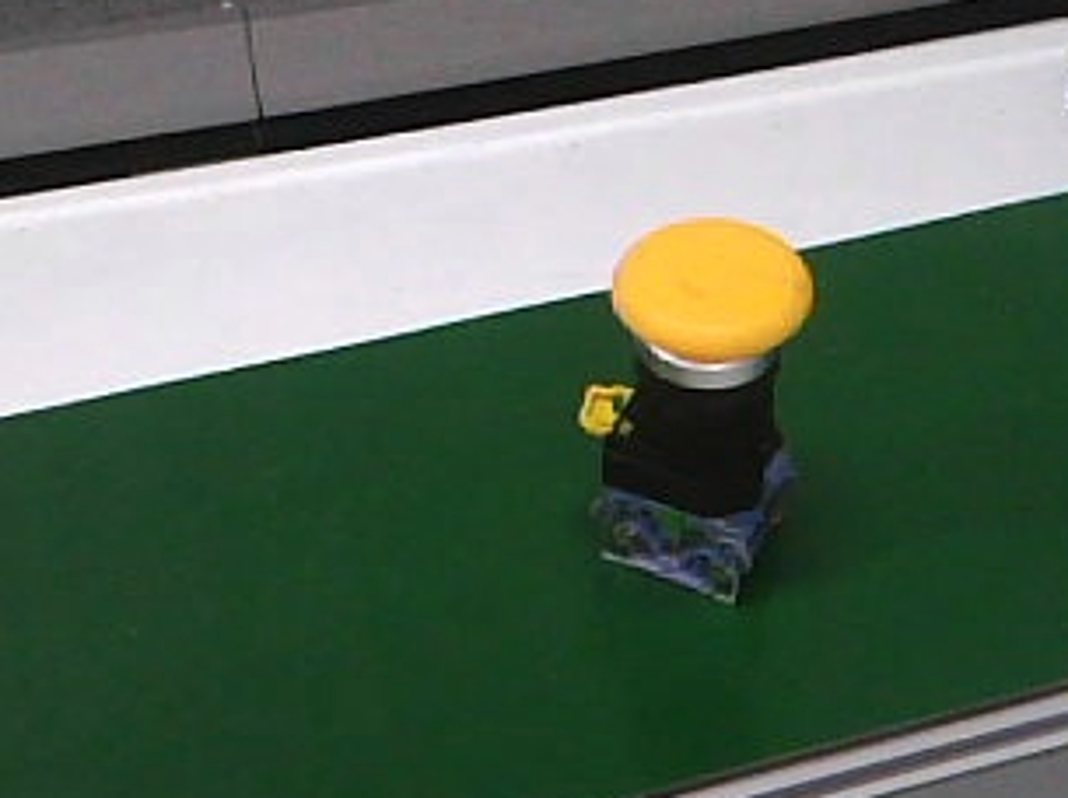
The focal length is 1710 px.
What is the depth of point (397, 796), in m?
0.337
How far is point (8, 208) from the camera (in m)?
0.568
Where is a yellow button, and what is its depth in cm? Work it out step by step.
Pixel: (716, 292)
Endpoints: (614, 290), (810, 290)
Span in the image = 810 - 614 = 196 px
True span ≈ 3.7 cm
Depth = focal length × true span / span in the image = 1710 × 3.7 / 196 = 32.3 cm
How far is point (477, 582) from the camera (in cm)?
37.4
